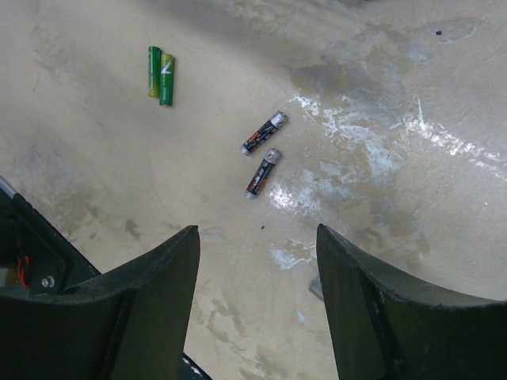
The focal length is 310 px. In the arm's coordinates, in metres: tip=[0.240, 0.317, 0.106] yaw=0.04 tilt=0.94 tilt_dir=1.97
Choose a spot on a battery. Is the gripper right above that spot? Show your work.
Battery: pixel (272, 126)
Going straight down, the gripper lands at: (311, 216)
Error right in the picture ~ -0.026 m
Error up in the picture ~ 0.067 m
Picture right, in the arm's axes = (cos(yaw), sin(yaw)) = (cos(0.04), sin(0.04)) = (0.999, 0.040)
Picture up, in the arm's axes = (-sin(yaw), cos(yaw)) = (-0.040, 0.999)
Move = error right * picture right + error up * picture up = -0.026 * (0.999, 0.040) + 0.067 * (-0.040, 0.999) = (-0.029, 0.066) m
Goal = tip + move = (0.240, 0.317) + (-0.029, 0.066) = (0.211, 0.383) m
Distance to move = sqrt((-0.029)**2 + 0.066**2) = 0.072 m
Lined up (within 0.02 m)? 0.072 >= 0.02, so no
